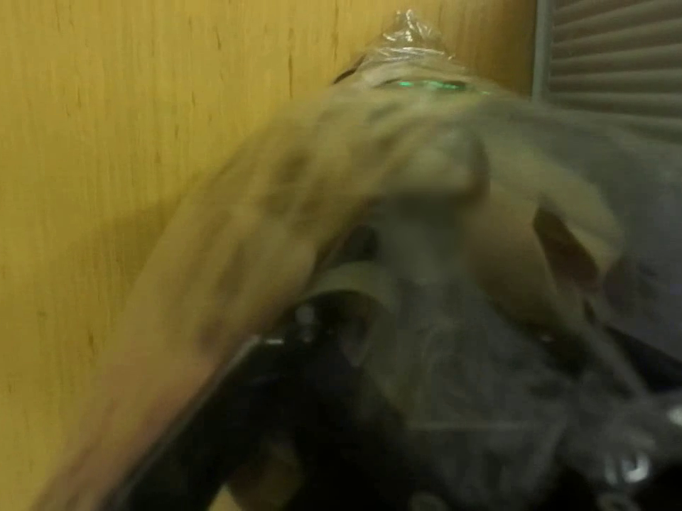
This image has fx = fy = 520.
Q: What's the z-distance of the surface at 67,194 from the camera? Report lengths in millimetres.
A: 254 mm
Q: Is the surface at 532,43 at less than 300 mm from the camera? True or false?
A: true
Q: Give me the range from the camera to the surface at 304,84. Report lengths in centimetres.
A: 23.7 cm
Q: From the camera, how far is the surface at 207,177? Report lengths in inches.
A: 9.4 in
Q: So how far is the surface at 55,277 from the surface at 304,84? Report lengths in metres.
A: 0.164 m
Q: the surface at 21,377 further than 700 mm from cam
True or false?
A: false
